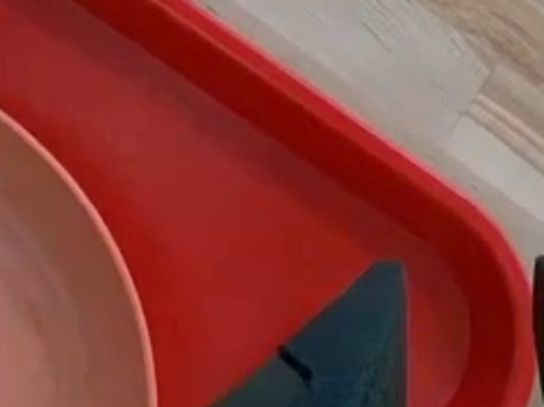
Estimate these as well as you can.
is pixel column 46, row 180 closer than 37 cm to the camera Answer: yes
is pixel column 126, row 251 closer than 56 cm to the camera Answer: yes
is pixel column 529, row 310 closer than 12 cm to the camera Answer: no
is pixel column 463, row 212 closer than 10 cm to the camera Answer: no
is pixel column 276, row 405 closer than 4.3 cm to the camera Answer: no
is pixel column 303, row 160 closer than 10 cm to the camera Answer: no
